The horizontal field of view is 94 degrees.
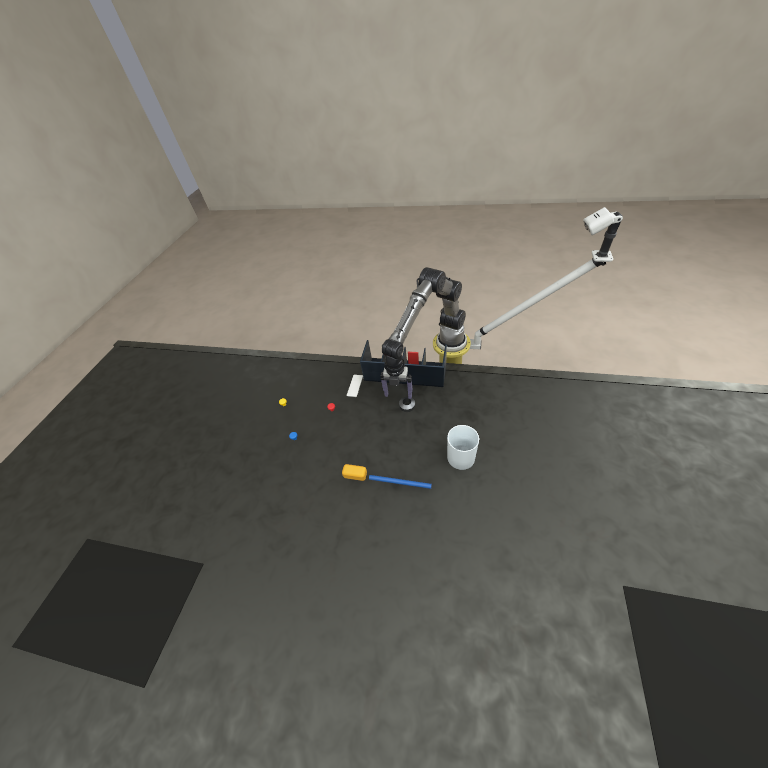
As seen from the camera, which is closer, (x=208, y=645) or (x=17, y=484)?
(x=208, y=645)

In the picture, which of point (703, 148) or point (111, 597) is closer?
point (111, 597)

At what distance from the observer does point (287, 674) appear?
91.0cm

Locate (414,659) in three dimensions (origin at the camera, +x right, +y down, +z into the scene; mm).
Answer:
(77, 696, 902)

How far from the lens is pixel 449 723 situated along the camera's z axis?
2.690 feet

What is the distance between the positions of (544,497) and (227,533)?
1.03 metres

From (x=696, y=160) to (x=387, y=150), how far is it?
10.844ft

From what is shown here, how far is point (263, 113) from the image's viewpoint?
13.813 ft

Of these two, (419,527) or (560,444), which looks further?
(560,444)

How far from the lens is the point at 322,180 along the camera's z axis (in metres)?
4.66

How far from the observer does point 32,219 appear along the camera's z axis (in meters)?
3.20

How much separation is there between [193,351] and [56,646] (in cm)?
119.3

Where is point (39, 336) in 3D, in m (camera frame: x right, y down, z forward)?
(-3.209, -0.442, 3.325)

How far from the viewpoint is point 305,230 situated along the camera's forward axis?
14.923ft

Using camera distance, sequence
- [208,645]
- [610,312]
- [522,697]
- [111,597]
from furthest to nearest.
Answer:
[610,312] → [111,597] → [208,645] → [522,697]

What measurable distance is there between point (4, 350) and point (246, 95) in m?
3.62

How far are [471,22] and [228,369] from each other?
13.053 ft

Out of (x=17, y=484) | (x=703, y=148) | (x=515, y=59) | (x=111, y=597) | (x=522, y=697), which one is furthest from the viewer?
(x=703, y=148)

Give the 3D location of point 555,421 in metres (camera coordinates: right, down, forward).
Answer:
(0.628, 0.137, 1.308)

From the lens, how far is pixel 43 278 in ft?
10.88

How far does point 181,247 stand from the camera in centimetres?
460.9

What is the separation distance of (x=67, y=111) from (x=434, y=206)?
3.87 m

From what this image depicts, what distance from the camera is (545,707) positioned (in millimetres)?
820
